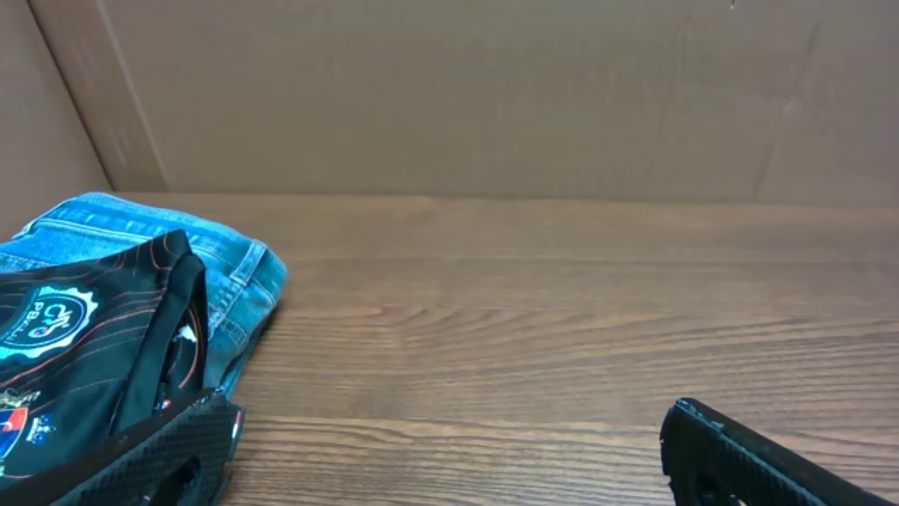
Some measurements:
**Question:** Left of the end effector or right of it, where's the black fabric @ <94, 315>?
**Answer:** Left, that's it.

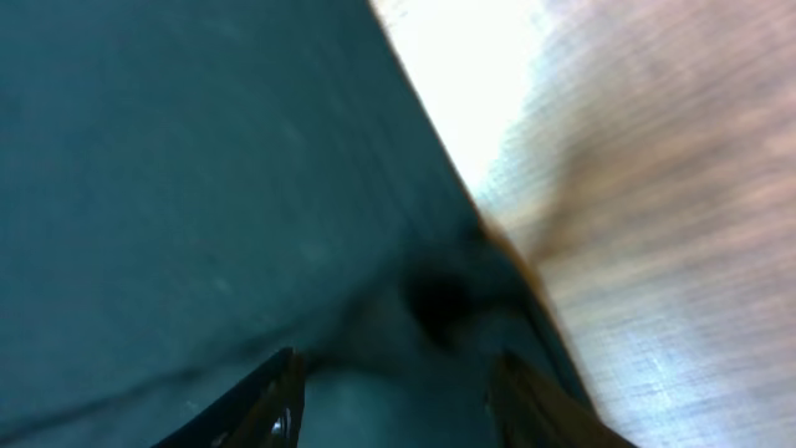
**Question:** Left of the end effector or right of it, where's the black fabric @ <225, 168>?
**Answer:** Left, that's it.

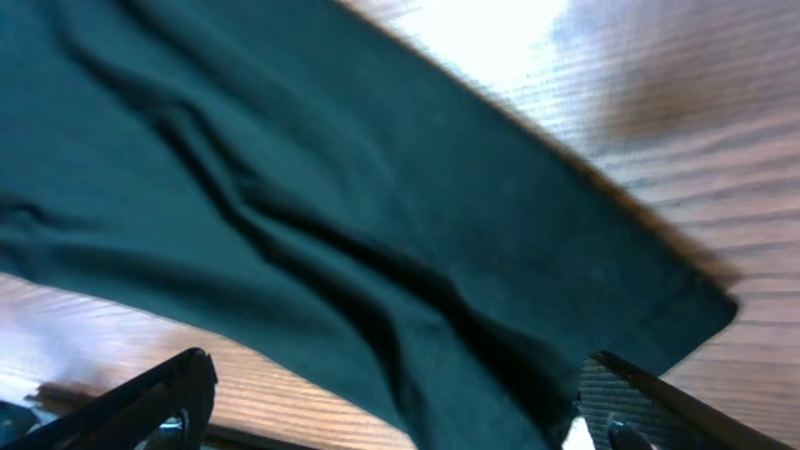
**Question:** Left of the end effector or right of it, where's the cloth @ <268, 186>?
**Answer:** Left, that's it.

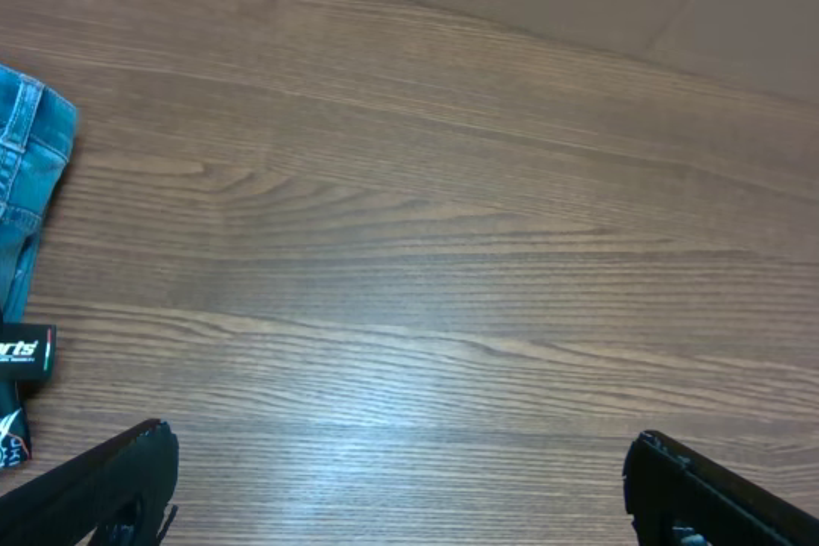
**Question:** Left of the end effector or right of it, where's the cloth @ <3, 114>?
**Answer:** Left, that's it.

